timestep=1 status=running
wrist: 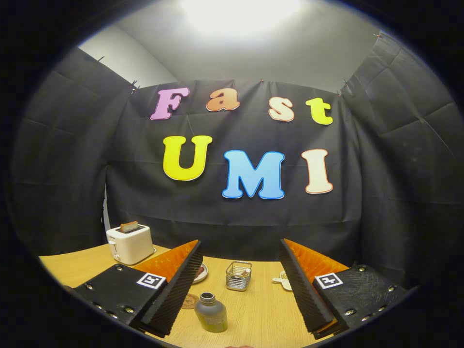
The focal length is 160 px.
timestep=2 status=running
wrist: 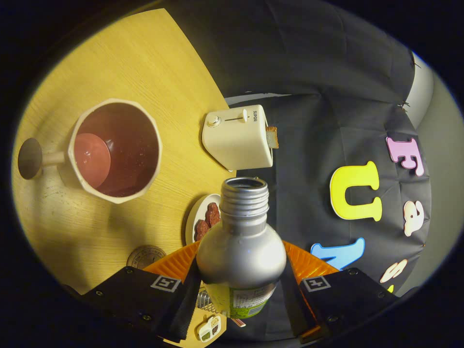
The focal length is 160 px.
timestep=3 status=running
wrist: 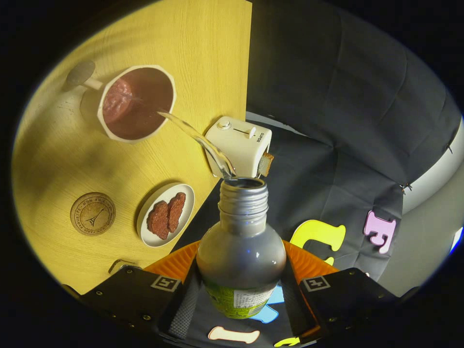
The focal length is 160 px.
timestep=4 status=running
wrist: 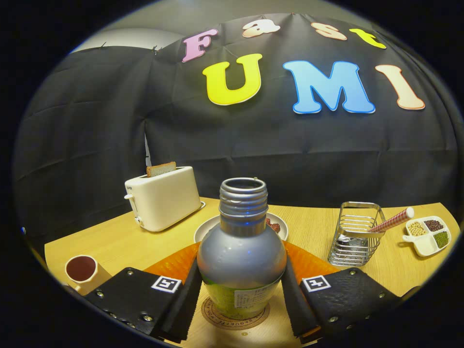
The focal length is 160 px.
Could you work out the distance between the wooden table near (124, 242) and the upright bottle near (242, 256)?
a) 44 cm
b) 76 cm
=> a)
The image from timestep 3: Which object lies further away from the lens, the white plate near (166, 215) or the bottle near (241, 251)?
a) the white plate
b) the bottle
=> a)
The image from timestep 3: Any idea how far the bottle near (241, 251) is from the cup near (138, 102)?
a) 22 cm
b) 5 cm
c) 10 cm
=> a)
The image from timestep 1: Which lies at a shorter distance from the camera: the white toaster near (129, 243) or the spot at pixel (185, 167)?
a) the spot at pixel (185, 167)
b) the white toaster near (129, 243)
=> b)
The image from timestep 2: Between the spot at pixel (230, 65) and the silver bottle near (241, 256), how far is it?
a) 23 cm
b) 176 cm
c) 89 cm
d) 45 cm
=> c)
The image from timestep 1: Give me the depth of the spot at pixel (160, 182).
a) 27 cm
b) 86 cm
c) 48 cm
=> b)
